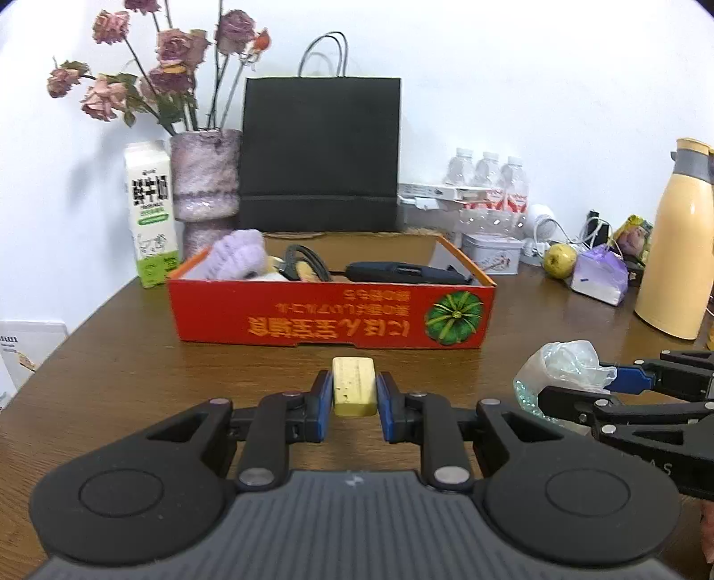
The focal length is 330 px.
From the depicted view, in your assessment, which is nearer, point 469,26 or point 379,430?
point 379,430

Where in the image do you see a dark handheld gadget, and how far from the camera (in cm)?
[402, 272], 34.4 cm

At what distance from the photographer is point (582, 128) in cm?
60.4

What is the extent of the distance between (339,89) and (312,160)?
0.125 m

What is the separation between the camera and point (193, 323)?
0.310m

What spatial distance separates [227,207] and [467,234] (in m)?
0.422

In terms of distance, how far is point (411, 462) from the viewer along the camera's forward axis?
19.7 cm

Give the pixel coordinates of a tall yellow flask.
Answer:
[669,250]

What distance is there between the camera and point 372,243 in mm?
510

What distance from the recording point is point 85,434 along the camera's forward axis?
0.181m

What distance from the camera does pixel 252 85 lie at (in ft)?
1.409

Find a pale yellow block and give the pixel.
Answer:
(353, 386)

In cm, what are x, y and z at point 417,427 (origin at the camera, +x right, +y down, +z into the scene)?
(1.9, 4.0, 9.7)

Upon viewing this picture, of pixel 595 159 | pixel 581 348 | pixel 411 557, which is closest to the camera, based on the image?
pixel 411 557

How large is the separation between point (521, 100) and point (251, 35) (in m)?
0.566

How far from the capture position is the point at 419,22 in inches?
19.36

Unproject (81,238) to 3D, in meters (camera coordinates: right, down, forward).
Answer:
(-0.624, -0.135, 0.559)

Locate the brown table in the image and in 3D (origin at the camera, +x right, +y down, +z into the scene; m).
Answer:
[111,357], at (-0.259, 0.064, 0.281)

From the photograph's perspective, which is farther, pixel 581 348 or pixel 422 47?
pixel 422 47

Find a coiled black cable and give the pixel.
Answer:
(305, 263)

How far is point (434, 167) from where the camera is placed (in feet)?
2.030

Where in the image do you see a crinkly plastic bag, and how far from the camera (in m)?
[562,368], 0.166 m

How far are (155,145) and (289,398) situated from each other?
0.521 metres
